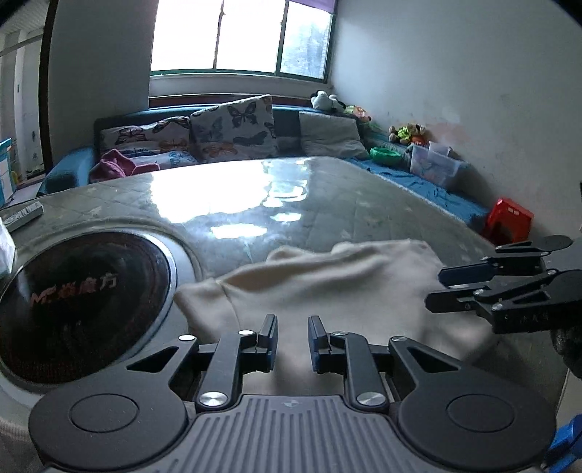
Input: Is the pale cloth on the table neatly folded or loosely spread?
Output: It's loosely spread out and rumpled.
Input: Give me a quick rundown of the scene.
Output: A grey table with a shiny patch of reflected light holds a rumpled pale cloth and a round black disc on the left. Black gripper parts show at the bottom and right edges. Behind the table there's a blue sofa with patterned cushions under a bright window.
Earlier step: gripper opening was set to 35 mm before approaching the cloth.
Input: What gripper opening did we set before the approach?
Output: 35 mm
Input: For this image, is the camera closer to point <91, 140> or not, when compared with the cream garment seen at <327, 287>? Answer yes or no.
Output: No
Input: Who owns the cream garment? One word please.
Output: Unknown
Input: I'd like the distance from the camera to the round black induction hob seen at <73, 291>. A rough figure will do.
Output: 8 in
